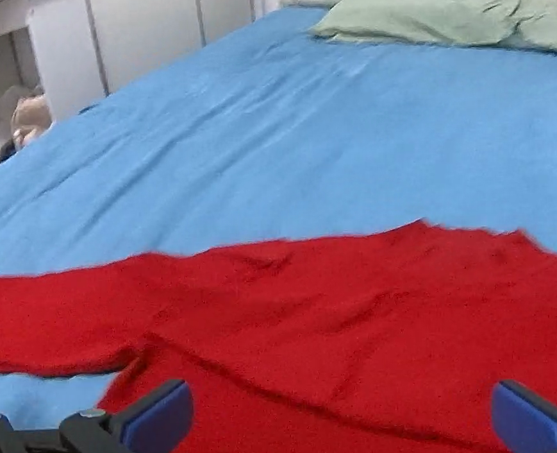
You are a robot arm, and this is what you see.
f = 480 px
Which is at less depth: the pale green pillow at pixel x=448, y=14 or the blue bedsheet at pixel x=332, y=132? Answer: The nearer one is the blue bedsheet.
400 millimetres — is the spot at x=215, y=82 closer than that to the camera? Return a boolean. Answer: False
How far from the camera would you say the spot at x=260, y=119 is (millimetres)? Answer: About 743 millimetres.
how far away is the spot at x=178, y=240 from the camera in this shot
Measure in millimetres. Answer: Maybe 490 millimetres.
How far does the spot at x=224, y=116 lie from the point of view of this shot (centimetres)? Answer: It's 77.1 centimetres away.
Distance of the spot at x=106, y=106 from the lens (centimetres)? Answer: Around 88.7 centimetres.
